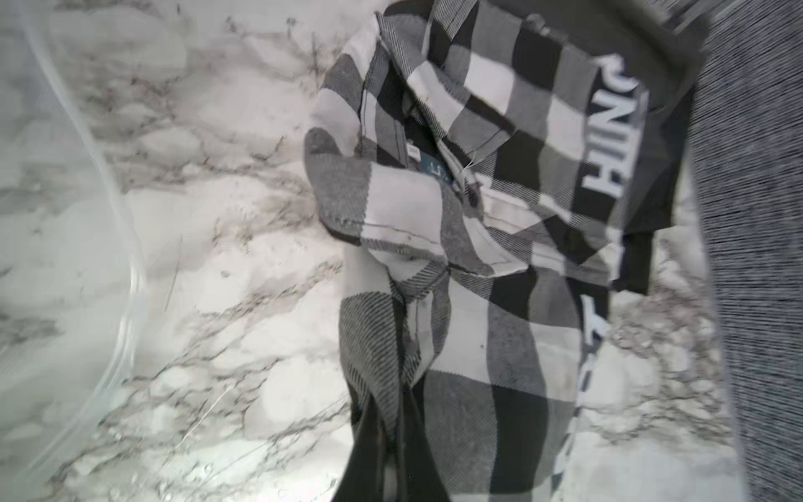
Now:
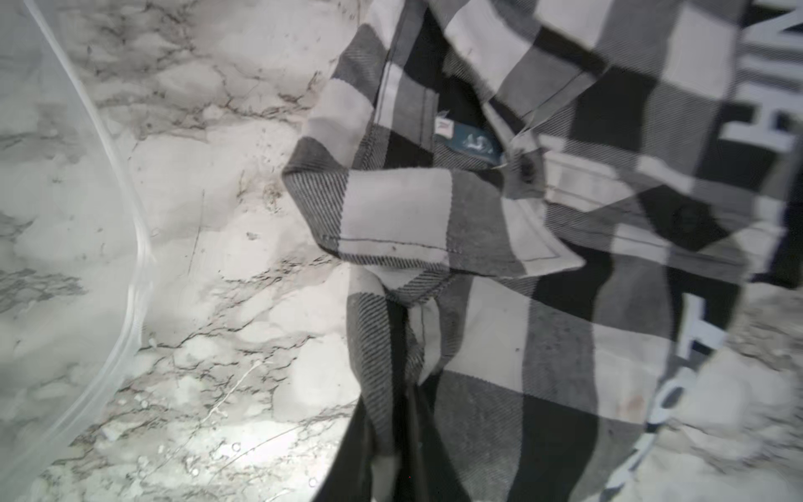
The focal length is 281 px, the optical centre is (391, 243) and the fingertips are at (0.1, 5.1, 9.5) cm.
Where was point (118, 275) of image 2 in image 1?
[101, 312]
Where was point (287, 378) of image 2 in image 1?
[258, 399]
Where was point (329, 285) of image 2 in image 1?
[295, 313]
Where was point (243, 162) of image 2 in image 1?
[218, 211]
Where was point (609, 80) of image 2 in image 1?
[517, 139]
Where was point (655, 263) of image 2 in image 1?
[558, 274]
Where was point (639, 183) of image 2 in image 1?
[542, 213]
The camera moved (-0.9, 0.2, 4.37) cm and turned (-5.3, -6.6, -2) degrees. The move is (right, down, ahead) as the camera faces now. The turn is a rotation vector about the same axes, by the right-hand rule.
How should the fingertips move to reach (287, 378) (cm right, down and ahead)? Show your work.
Same point in image 1: (258, 399)
Lens distortion: small, but non-square pixels can throw off triangulation
Depth by eye ≈ 18.4 cm
Right of the camera ≈ -6.8 cm
Down from the camera ≈ 8.2 cm
From the fingertips = (right, down, depth) - fingertips = (-6.8, 8.2, 18.4) - (0.1, 5.1, 9.5) = (-6.9, 3.1, 8.9) cm
Is that point where the fingertips would close? no
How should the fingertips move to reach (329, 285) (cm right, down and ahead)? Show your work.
Same point in image 1: (295, 313)
Lens distortion: small
Without the rotation = (295, 313) rotated by (5.3, 6.6, 2) degrees = (329, 282)
Disparity in y = 282 - 285 = -3 px, too small to triangulate
Depth by eye ≈ 18.9 cm
Right of the camera ≈ -4.1 cm
Down from the camera ≈ 2.6 cm
From the fingertips = (right, down, depth) - fingertips = (-4.1, 2.6, 18.9) - (0.1, 5.1, 9.5) = (-4.2, -2.5, 9.4) cm
Is that point where the fingertips would close? no
